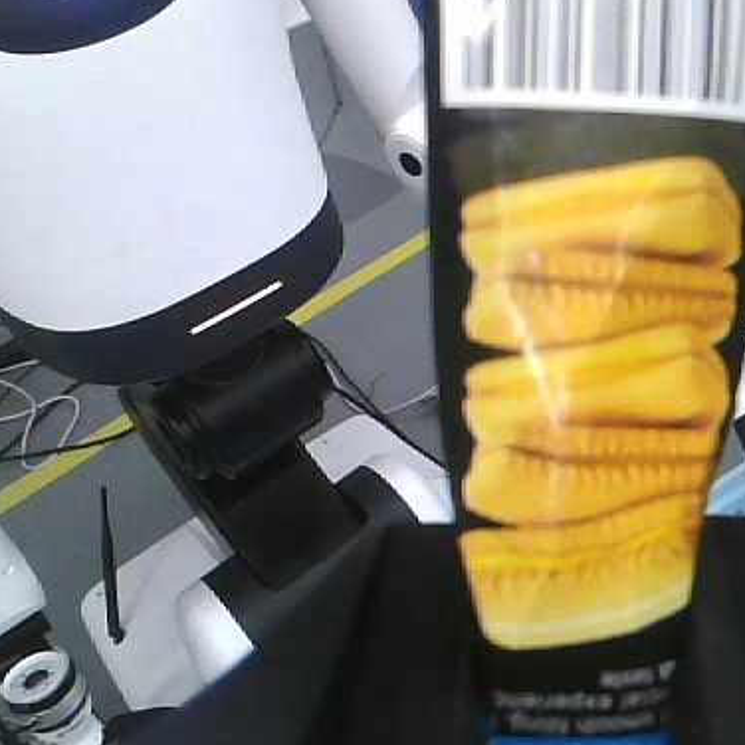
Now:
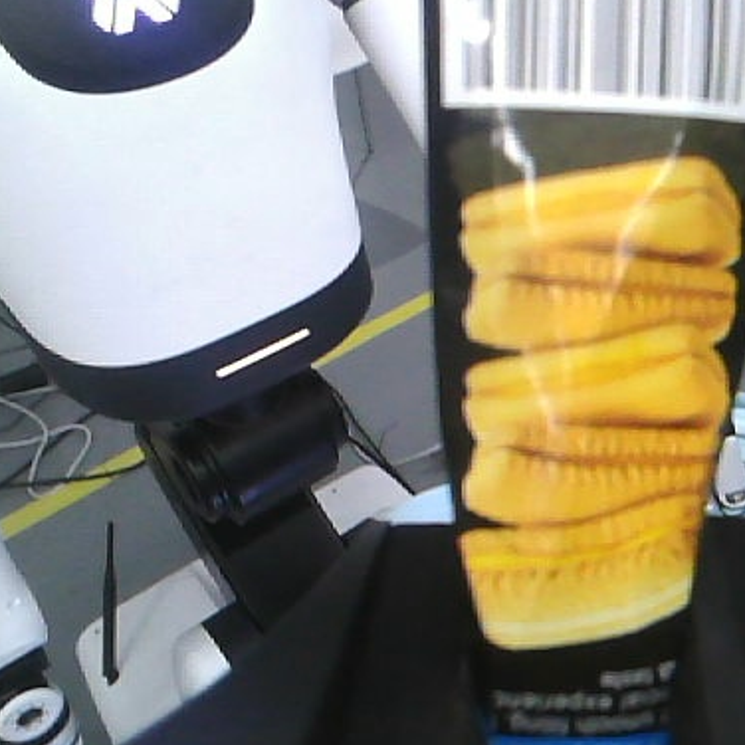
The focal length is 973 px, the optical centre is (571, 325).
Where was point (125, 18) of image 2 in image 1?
out of view
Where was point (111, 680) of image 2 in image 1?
[118, 639]
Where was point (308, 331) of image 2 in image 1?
[280, 284]
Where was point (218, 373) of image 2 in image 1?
[192, 331]
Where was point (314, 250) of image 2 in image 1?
[279, 203]
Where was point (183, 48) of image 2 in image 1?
[122, 3]
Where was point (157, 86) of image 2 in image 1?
[97, 43]
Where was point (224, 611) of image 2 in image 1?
[224, 565]
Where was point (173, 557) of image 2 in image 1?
[169, 517]
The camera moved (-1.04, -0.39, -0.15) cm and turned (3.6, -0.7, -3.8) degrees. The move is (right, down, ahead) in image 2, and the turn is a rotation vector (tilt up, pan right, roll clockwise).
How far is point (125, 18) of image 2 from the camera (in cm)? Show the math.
Same point in image 1: out of view, so can't triangulate
Depth ≈ 60.5 cm
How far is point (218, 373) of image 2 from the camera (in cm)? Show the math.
Same point in image 1: (192, 331)
Lens distortion: small
With the camera's turn undone = (192, 331) rotated by (-3.6, 0.7, 3.8) degrees = (203, 367)
Parallax in x = 203 - 218 = -15 px
Pixels from centre = 203 - 571 = -368 px
Depth = (focal length × move right - pixels from centre × move ahead) / parallax = (973 × (-1.04) - (-368) × (-0.15)) / (-15) = (-1011.92 - 55.2) / (-15) = -1067.12 / (-15) = 71.1 cm
